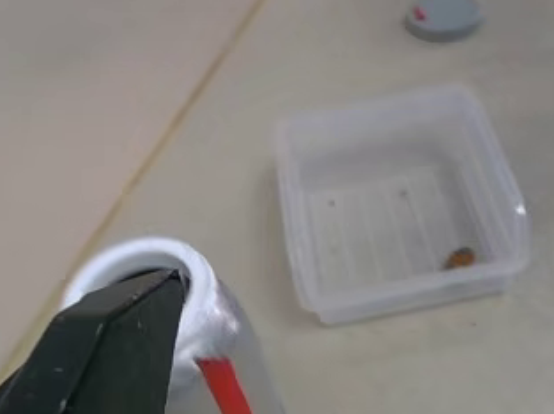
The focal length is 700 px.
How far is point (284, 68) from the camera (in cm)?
41.4
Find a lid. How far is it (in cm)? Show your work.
Position in the image: (441, 15)
Opposite edges: (404, 20), (480, 13)
Span in the image = √((480 - 404)² + (20 - 13)²) = 76 px
Real span ≈ 4.7 cm
Depth = focal length · real span / span in the image = 700 · 4.7 / 76 = 43.3 cm
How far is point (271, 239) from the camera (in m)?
0.326
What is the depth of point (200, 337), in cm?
17.6
